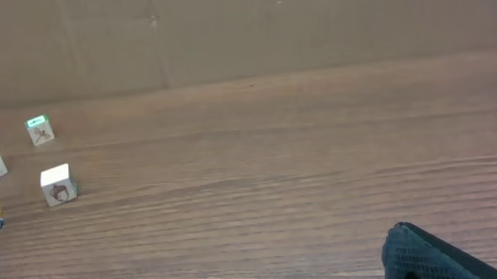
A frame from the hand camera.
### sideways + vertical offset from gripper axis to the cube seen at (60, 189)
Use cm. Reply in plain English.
The alignment correction needed for the cube seen at (60, 189) in gripper coordinates is 14.7 centimetres to the left and 19.3 centimetres down.

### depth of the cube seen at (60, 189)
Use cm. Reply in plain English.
Relative to the camera, the cube seen at (60, 189) sits at a depth of 42.1 centimetres.

